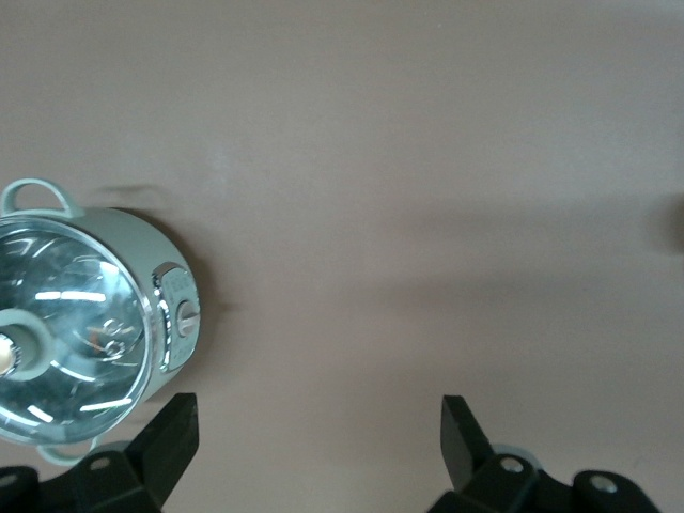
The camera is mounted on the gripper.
How far is pixel <282, 310> from me, looking through this camera? Tell me briefly.
54.1 cm or so.
Between pixel <10, 361> and pixel <91, 446>, which is further from where the shot was taken? Tell me briefly.
It would be pixel <91, 446>.
Range to pixel <480, 105>? Tell me briefly.
The depth is 49.8 cm.
Distance of pixel <347, 329> from the lens? Tell me briefly.
Estimated at 54.2 cm.
Estimate the distance between the camera and pixel <245, 364>. Tell me briefly.
55.3 cm.
How far into the scene is pixel <95, 190>, counting from the camera? Tell me briefly.
Somewhere near 52.5 cm.
How far apart, point to point, are pixel <282, 310> and pixel <91, 446>? Tell me briefly.
That's roughly 29.2 cm.
